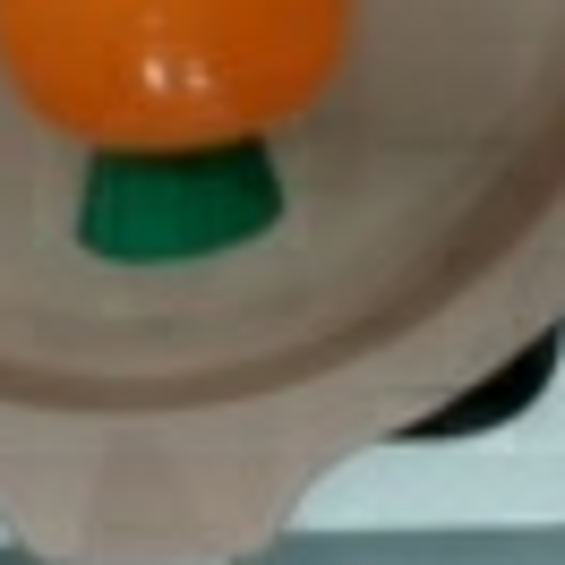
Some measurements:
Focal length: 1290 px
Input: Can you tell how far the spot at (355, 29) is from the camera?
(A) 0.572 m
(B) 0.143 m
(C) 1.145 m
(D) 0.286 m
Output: (B) 0.143 m
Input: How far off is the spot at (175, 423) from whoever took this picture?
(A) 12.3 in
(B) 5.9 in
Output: (B) 5.9 in
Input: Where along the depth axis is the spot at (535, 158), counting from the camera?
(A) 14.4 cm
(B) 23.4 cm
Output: (A) 14.4 cm
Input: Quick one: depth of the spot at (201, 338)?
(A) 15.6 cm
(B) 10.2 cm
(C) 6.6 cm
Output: (A) 15.6 cm
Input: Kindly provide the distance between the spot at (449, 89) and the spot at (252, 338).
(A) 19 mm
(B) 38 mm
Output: (B) 38 mm
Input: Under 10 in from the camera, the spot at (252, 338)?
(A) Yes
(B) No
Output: (A) Yes
